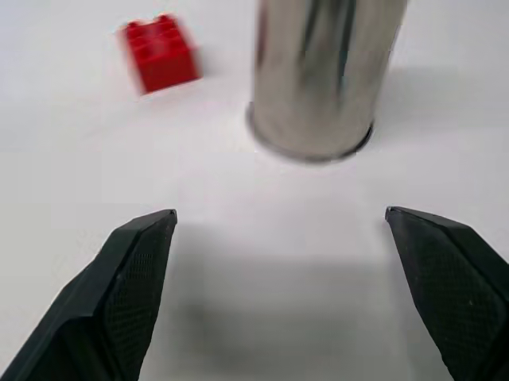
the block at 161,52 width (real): 2.8 cm
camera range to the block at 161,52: 15.0 cm
